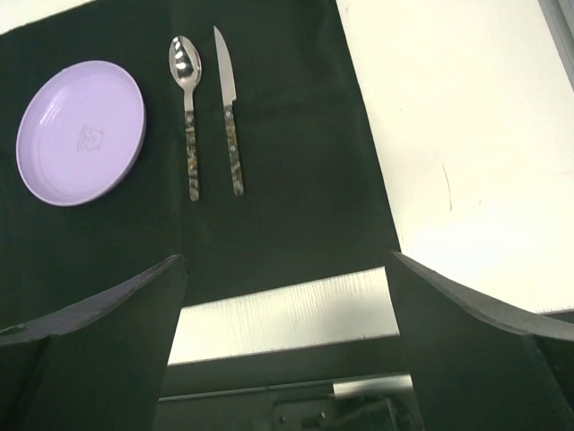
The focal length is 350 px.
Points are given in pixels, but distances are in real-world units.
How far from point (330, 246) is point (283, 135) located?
139 millimetres

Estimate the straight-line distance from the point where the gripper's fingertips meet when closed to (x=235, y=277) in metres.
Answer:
0.25

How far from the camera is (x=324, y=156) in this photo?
386mm

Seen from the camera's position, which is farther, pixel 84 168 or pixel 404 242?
pixel 84 168

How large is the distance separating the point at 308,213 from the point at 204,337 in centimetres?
17.8

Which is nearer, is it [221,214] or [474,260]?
[474,260]

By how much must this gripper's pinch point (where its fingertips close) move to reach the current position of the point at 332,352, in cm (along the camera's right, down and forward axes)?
(4.6, 11.5, 20.2)

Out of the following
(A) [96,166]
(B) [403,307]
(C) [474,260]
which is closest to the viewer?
(B) [403,307]

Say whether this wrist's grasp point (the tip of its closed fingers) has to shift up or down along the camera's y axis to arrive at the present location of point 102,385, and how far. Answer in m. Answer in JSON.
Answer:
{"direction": "down", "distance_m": 0.022}

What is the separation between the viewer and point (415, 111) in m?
0.37

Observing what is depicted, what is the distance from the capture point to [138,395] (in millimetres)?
103

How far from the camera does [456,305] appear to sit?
88mm

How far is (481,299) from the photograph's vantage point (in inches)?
3.61

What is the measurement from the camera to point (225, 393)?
0.37 metres

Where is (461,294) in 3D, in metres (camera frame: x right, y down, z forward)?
(0.047, 0.020, 0.095)

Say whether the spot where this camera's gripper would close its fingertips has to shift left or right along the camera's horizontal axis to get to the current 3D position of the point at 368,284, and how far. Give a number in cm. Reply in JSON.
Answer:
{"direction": "right", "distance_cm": 8.2}

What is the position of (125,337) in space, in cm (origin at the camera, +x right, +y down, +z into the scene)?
(-4.5, 3.2, 9.5)

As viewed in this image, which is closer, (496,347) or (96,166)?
(496,347)

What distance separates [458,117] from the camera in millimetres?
363

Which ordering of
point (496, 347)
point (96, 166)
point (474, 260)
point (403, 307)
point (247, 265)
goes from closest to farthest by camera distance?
1. point (496, 347)
2. point (403, 307)
3. point (474, 260)
4. point (247, 265)
5. point (96, 166)

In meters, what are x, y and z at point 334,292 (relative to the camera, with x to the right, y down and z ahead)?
(0.047, 0.074, 0.360)

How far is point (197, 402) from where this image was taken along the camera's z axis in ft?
1.22

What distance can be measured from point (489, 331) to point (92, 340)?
0.09m

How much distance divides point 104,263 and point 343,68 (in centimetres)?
37.0

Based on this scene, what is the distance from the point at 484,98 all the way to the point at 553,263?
6.92 inches

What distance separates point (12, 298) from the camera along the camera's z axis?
0.45 metres

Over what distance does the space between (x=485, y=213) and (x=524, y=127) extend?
9.6 cm
